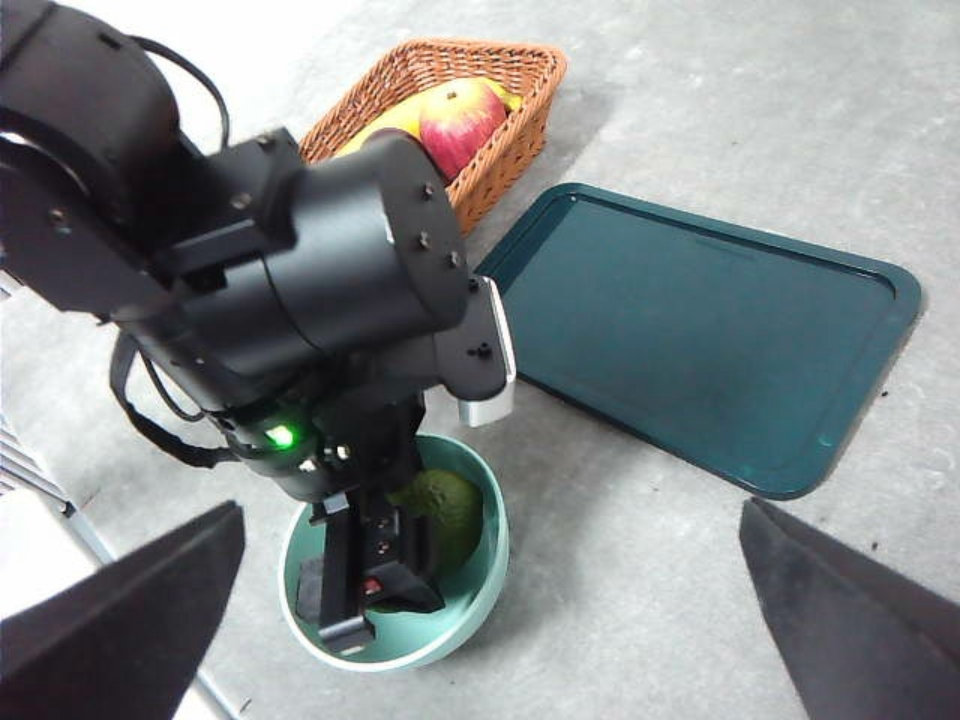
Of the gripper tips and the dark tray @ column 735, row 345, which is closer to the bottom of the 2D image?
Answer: The gripper tips
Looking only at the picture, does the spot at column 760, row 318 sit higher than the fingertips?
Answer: Yes
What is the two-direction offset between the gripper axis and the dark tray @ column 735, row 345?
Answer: Right: 5.6 inches, then down: 2.6 inches
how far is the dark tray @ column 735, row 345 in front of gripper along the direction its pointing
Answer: 10.7 inches
